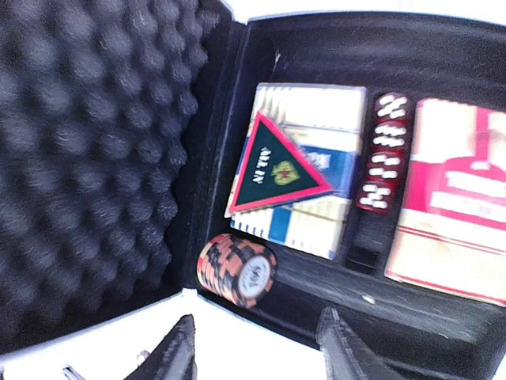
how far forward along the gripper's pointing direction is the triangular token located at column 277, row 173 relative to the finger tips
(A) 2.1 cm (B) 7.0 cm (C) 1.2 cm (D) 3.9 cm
(B) 7.0 cm
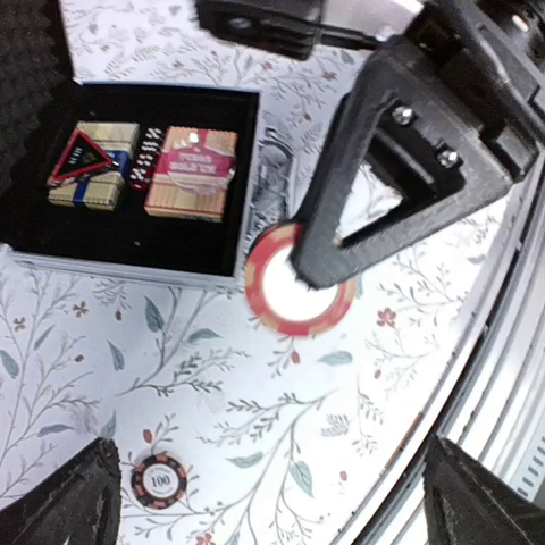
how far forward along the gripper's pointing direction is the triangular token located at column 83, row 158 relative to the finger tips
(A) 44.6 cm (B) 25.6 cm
(B) 25.6 cm
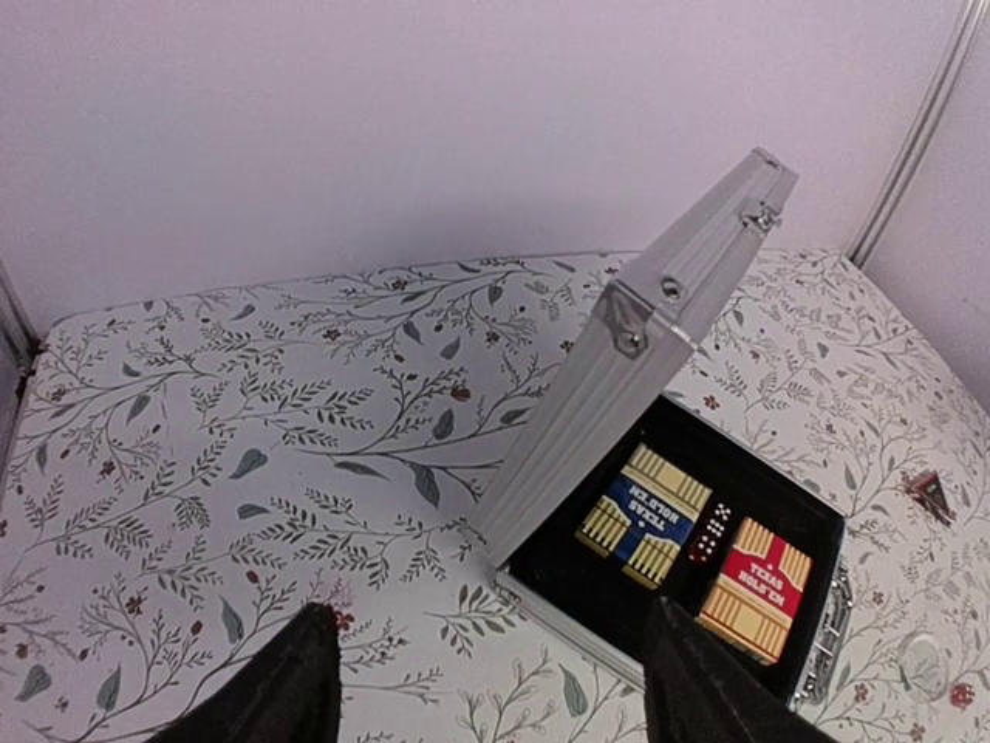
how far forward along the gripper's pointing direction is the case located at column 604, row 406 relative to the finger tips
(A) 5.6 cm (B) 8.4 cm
(B) 8.4 cm
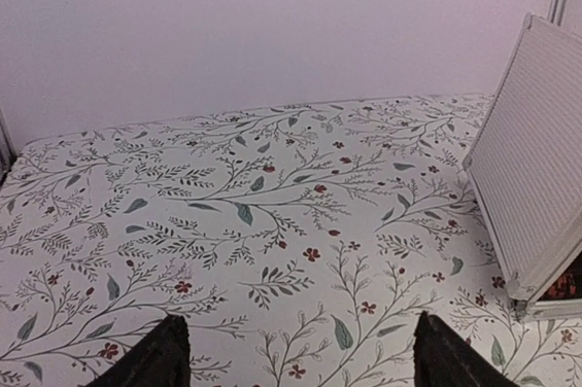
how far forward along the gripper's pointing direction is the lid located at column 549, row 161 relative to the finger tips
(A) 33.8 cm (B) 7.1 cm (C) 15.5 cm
(C) 15.5 cm
